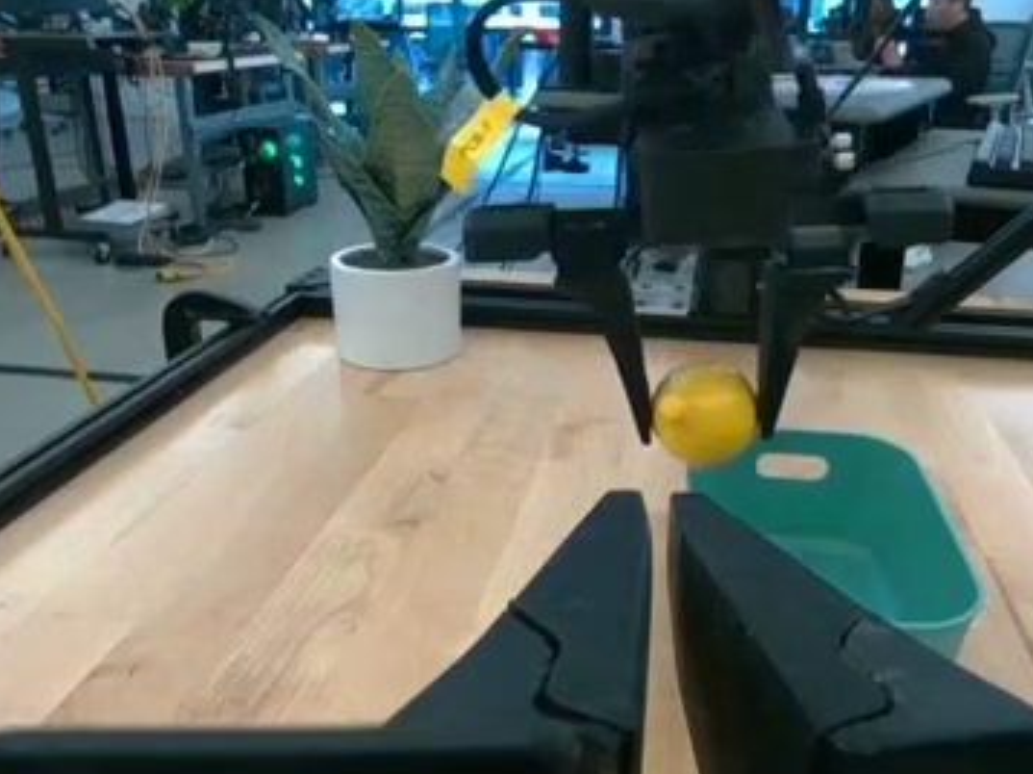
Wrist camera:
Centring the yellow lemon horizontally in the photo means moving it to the left.
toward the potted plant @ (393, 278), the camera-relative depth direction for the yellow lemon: farther
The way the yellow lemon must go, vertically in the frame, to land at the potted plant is up.
